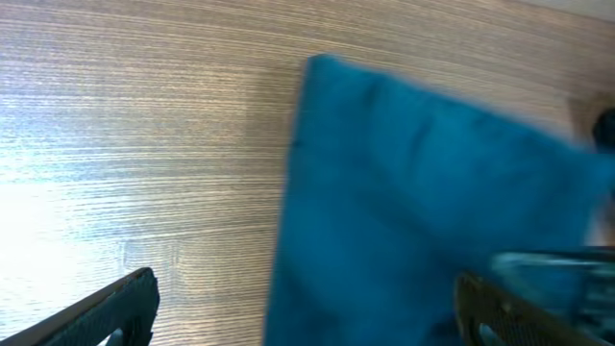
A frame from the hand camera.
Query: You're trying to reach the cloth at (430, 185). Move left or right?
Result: right
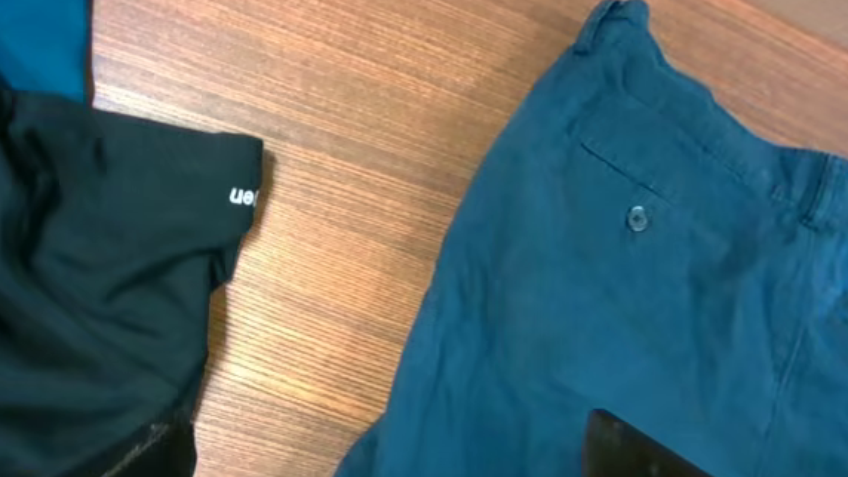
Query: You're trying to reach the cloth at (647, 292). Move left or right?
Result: right
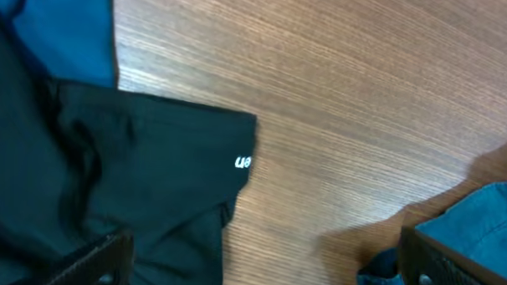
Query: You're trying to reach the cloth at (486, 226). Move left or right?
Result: right
